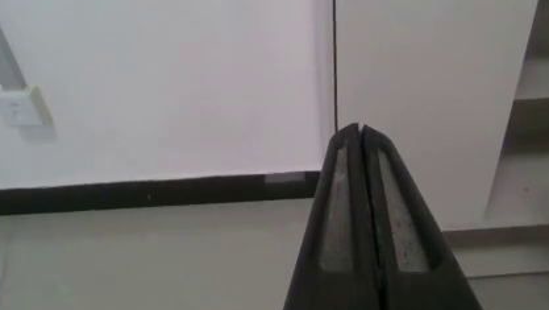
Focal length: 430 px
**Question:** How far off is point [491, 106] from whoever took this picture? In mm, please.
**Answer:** Its depth is about 466 mm.

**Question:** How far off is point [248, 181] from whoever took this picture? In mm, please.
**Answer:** Its depth is about 774 mm.

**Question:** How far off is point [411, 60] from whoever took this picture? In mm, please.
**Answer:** Its depth is about 436 mm.

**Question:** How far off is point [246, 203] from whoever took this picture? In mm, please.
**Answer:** Its depth is about 786 mm.

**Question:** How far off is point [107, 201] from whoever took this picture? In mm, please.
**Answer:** Its depth is about 799 mm.

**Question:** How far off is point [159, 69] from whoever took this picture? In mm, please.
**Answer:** Its depth is about 681 mm.

